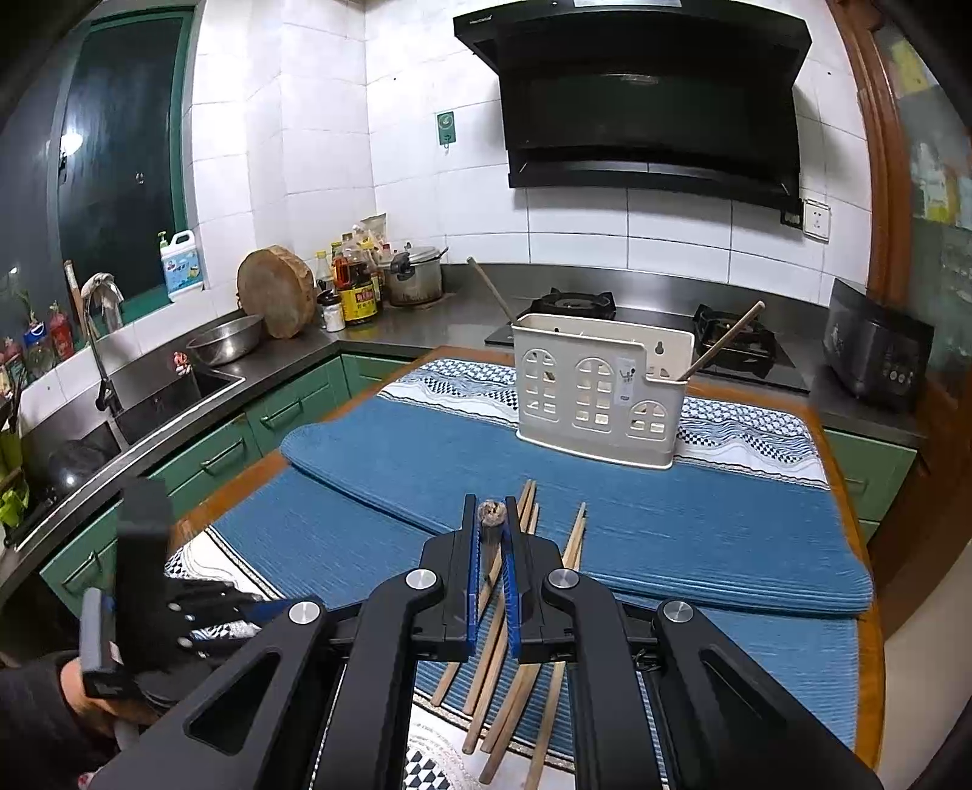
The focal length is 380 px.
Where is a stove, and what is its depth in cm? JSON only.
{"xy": [572, 305], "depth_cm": 93.3}
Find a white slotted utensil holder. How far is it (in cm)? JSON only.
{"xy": [598, 402], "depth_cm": 38.0}
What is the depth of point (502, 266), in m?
1.20
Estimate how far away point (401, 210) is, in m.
1.28
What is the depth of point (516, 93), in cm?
80.7
